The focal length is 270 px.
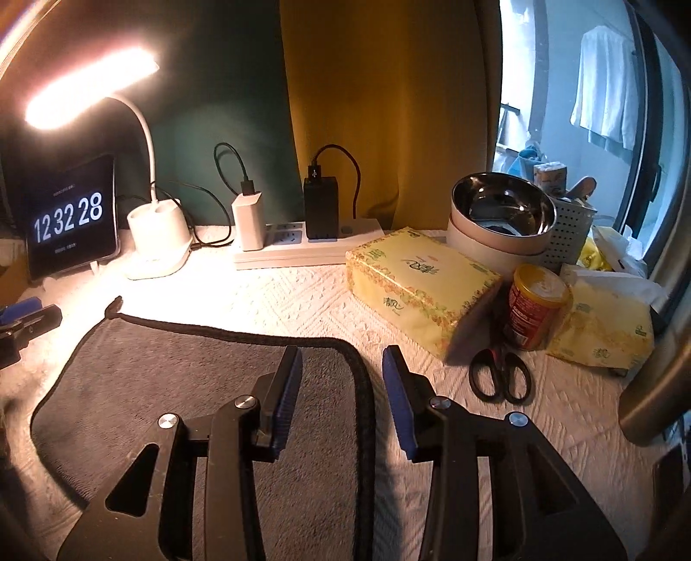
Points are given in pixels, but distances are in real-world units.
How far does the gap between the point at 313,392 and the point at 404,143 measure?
0.904 ft

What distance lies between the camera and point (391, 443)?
15.0 centimetres

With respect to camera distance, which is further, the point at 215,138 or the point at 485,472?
the point at 215,138

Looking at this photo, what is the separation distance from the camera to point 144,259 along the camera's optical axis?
12.04 inches

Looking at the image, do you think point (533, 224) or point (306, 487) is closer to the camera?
point (306, 487)

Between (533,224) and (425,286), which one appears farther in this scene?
(533,224)

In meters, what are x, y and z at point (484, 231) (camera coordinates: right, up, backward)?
(0.129, 0.046, -0.213)

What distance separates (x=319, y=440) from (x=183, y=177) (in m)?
0.369

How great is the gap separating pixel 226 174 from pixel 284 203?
0.094 meters

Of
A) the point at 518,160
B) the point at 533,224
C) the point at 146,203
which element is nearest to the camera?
the point at 533,224

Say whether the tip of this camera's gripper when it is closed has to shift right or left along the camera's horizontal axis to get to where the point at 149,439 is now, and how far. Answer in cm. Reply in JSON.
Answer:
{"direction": "left", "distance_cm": 5.6}

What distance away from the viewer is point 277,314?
0.247 m

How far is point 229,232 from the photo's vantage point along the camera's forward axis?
0.348m

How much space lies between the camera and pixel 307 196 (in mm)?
280

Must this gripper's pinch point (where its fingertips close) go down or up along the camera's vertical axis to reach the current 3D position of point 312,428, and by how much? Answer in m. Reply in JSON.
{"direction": "down", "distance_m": 0.057}

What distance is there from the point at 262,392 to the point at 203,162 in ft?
1.113

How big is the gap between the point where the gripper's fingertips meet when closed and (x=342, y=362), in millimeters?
68

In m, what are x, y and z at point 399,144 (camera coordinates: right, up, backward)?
(0.068, 0.163, -0.283)

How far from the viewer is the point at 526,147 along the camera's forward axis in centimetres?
26.8

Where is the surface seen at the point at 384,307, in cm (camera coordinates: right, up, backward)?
(3.7, -2.2, -23.2)

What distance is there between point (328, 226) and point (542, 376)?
10.84 inches

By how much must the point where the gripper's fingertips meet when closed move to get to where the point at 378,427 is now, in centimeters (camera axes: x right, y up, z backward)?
(2.3, -6.2, -3.1)

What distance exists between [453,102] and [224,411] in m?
0.338

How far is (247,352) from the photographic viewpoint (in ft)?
0.665

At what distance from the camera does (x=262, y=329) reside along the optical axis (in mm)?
231

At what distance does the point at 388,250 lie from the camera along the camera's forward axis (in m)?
0.243

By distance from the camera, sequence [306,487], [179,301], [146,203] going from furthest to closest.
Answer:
[146,203] > [179,301] > [306,487]
